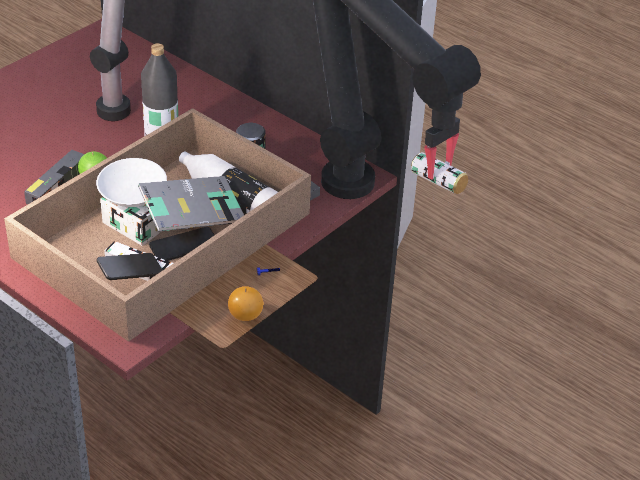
Is the can at column 440, row 174 less than 730 centimetres from the camera? Yes or no?
Answer: Yes
Does the book at column 190, row 203 or point column 381, row 474 sit farther from the camera?
Answer: Point column 381, row 474
Determine whether point column 448, row 386 is positioned farther from the camera than point column 29, row 255. Yes or no?
Answer: Yes
